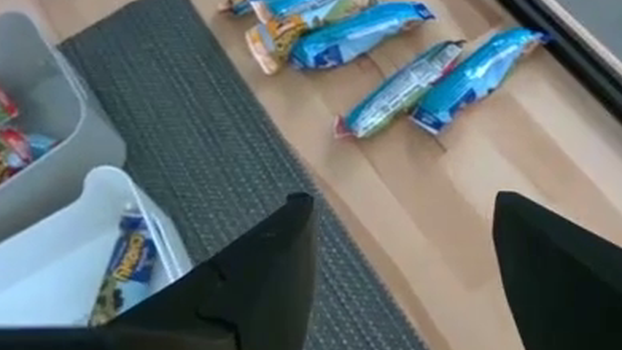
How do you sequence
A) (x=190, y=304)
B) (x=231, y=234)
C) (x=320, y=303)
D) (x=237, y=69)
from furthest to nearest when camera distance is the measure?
1. (x=237, y=69)
2. (x=231, y=234)
3. (x=320, y=303)
4. (x=190, y=304)

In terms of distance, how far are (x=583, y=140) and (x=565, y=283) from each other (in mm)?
362

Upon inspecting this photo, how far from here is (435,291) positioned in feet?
1.224

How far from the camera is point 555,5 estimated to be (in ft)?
1.400

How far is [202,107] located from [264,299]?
402 mm

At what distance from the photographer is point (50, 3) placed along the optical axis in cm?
52.1

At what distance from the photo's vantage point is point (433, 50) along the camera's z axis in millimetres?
413

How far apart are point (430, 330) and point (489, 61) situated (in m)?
0.211

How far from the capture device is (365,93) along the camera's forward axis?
0.435m

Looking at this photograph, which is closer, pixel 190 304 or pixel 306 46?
pixel 190 304

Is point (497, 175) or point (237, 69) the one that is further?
point (237, 69)

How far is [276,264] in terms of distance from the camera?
7.5 cm

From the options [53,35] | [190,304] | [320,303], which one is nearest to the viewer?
[190,304]

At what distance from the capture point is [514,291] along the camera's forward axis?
0.095 meters

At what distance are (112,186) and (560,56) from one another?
36.3 cm

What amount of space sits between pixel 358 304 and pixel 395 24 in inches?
8.94

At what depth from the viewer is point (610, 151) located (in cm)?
38.2

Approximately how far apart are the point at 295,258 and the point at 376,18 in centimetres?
37.9

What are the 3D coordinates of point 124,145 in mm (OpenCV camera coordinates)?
(-153, -26, 450)

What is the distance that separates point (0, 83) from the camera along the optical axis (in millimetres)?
453

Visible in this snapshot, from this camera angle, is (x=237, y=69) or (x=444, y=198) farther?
(x=237, y=69)

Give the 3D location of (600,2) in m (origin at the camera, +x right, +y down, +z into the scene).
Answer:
(0.814, -0.483, 1.341)

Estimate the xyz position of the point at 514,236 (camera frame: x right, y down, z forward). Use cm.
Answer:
(3.8, 1.1, 9.4)
